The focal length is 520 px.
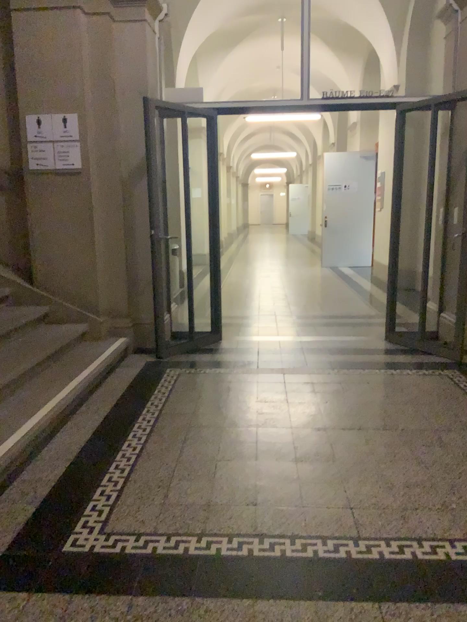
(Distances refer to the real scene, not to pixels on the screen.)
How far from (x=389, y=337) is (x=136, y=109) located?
3.07m

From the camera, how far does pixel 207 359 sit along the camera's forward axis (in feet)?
14.3

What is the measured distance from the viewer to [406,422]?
120 inches

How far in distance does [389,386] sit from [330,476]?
1388mm

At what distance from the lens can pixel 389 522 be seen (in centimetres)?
208

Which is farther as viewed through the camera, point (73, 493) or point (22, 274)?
point (22, 274)

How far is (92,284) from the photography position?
4402mm

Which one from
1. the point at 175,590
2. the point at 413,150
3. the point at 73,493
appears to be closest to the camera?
the point at 175,590

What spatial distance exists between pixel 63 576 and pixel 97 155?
3.37 meters

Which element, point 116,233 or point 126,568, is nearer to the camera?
point 126,568

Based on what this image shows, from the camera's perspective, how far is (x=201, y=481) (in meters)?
2.43

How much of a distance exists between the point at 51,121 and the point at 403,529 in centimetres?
383

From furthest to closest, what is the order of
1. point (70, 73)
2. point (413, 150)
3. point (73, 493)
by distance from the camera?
1. point (413, 150)
2. point (70, 73)
3. point (73, 493)

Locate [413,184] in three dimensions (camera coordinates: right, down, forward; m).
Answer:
(1.55, -1.02, 4.44)

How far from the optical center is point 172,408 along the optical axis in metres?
3.33

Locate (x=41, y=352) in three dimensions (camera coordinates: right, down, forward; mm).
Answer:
(-1328, 335, 3604)

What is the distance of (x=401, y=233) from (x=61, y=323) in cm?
304

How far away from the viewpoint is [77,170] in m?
4.23

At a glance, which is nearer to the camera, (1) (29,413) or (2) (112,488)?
(2) (112,488)

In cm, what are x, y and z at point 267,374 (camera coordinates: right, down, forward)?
(27, 54, 397)

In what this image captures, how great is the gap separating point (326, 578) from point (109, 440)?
4.85 ft

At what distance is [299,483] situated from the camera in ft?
7.84

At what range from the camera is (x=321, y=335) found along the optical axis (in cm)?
499
